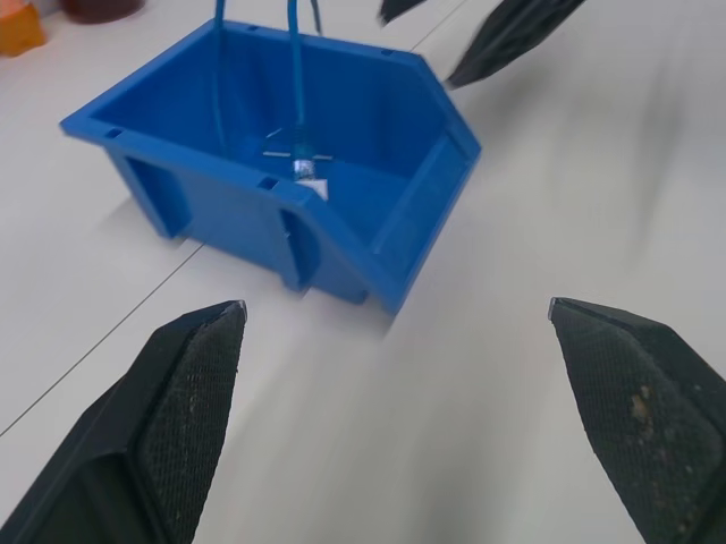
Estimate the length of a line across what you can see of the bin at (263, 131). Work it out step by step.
Real size ≈ 18.6 cm
Edges: (140, 67), (442, 224)
Apparent size = √((442 - 140)² + (224 - 67)²) = 340 px
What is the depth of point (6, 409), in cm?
22.0
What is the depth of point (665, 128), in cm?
30.7
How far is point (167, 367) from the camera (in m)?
0.067
